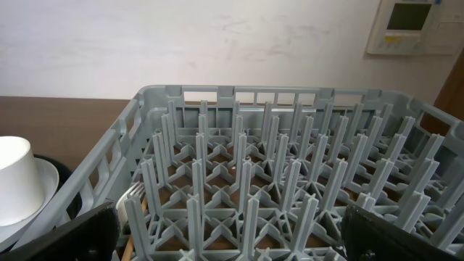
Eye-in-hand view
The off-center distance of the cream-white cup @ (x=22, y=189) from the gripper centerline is twenty-two centimetres to the left.
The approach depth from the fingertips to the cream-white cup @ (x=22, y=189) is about twelve centimetres.
